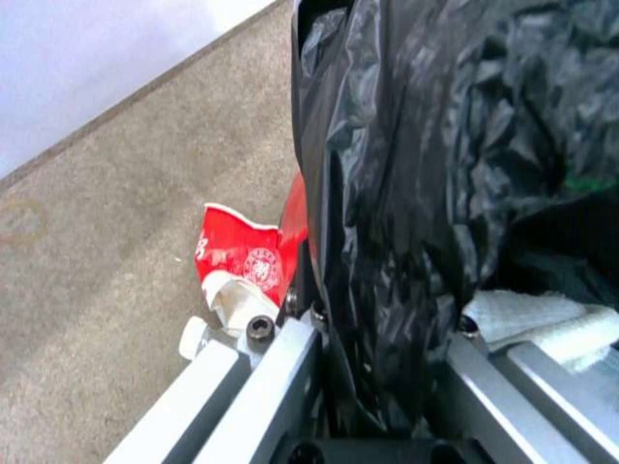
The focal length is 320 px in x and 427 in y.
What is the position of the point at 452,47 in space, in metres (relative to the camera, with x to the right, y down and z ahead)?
(0.029, -0.028, 0.063)

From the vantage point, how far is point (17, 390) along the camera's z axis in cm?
29.5

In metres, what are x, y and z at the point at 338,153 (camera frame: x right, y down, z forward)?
(0.007, -0.015, 0.078)

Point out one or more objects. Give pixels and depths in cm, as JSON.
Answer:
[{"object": "black bag", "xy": [412, 193], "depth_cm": 6.7}, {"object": "crushed red-white paper cup", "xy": [236, 258], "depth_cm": 35.2}]

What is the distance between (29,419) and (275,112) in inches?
15.05

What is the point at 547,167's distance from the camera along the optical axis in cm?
6.5

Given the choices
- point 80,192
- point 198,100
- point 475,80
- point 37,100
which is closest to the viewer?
point 475,80

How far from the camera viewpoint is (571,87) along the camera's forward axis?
0.200 ft

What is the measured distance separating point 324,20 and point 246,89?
1.271 ft

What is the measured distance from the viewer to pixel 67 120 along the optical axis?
13.54 inches

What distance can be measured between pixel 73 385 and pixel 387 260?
0.360 metres

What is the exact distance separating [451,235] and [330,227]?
0.091 feet

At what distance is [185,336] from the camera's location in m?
0.315

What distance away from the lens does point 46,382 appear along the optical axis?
0.992 ft

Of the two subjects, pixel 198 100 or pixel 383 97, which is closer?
pixel 383 97

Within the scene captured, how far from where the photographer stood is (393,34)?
0.074 meters

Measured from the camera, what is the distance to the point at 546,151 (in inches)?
2.51
